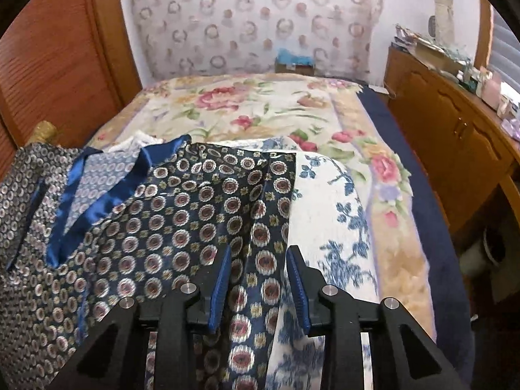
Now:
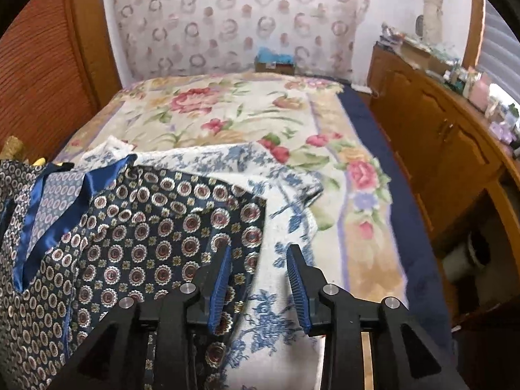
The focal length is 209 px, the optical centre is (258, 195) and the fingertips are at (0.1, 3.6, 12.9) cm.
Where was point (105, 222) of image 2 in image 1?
[166, 190]
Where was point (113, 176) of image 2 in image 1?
[172, 151]
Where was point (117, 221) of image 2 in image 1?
[180, 190]
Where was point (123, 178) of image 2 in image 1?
[184, 153]
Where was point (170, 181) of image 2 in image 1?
[232, 157]
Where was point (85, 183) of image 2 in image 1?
[141, 156]
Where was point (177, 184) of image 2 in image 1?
[240, 159]
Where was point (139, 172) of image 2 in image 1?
[200, 148]
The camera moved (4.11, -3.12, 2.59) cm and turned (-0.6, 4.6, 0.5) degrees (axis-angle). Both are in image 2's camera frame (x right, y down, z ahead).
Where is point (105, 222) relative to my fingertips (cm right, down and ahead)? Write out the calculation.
Match in image 1: (166, 190)
Lens distortion: too large to triangulate
Depth ≈ 15.5 cm
Right of the camera ≈ -14.3 cm
Down from the camera ≈ 2.5 cm
From the fingertips = (right, down, depth) - fingertips = (-14.3, 2.5, 15.5) - (0.1, 3.6, 12.9) = (-14.4, -1.1, 2.6) cm
Between the fingers? no
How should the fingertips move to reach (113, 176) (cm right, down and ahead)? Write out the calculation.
Match in image 1: (172, 151)
Lens distortion: too large to triangulate
Depth ≈ 18.7 cm
Right of the camera ≈ -15.8 cm
Down from the camera ≈ -2.1 cm
From the fingertips = (right, down, depth) - fingertips = (-15.8, -2.1, 18.7) - (0.1, 3.6, 12.9) = (-15.9, -5.7, 5.8) cm
Between the fingers? no
